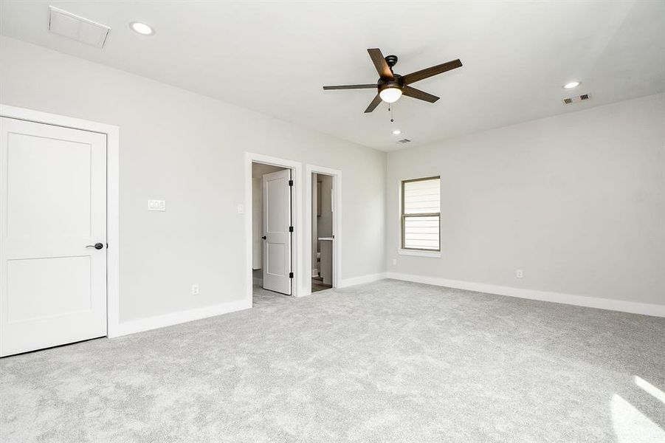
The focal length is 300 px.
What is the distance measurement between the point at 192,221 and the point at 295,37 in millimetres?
2342

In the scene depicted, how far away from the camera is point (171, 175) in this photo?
11.4 feet

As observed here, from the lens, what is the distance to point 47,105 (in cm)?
276

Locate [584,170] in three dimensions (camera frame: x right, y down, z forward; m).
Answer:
(3.59, -0.73, 4.31)

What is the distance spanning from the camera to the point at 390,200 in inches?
259

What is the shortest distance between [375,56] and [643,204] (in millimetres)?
4109

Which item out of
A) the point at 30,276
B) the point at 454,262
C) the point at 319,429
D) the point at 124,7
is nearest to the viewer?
the point at 319,429

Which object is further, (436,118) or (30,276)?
(436,118)

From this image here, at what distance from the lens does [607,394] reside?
2.01 m

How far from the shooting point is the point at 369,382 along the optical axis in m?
2.15

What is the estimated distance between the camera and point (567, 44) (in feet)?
8.87

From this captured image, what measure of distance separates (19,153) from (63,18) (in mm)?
1213

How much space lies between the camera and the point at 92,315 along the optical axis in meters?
2.99

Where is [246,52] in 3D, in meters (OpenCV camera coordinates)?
(-0.81, -1.58, 2.83)

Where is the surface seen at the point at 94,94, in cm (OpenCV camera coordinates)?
(-236, -126, 301)

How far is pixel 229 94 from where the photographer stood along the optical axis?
372 centimetres

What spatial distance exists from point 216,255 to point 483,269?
4.33 meters

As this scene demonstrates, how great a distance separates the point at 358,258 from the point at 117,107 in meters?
4.35

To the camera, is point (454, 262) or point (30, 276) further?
point (454, 262)

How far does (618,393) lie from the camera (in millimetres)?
2018

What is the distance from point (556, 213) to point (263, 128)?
14.8 ft

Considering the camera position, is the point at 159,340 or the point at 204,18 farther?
the point at 159,340

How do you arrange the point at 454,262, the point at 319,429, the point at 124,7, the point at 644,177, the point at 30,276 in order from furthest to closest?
the point at 454,262 > the point at 644,177 > the point at 30,276 > the point at 124,7 > the point at 319,429
